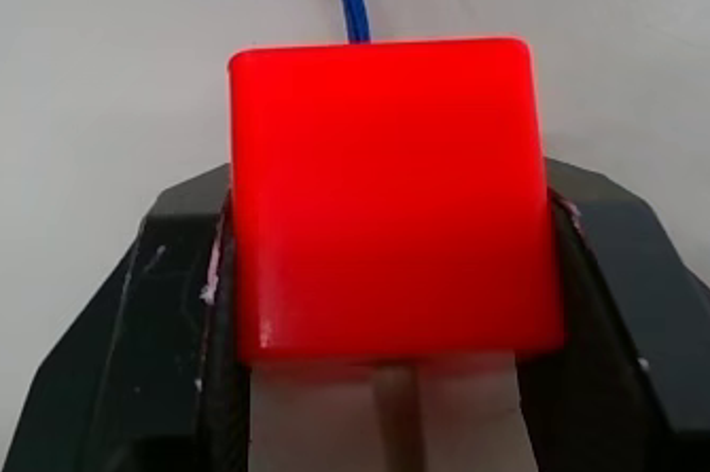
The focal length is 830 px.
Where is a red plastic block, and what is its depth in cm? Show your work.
Location: (388, 176)
Edges: (387, 45), (401, 358)
Size in the image = √((401 − 387)² + (358 − 45)²) = 313 px
Actual size ≈ 2.9 cm
Distance from the camera = focal length × actual size / size in the image = 830 × 2.9 / 313 = 7.7 cm
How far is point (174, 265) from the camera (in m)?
0.070
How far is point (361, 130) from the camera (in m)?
0.078
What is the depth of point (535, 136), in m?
0.077
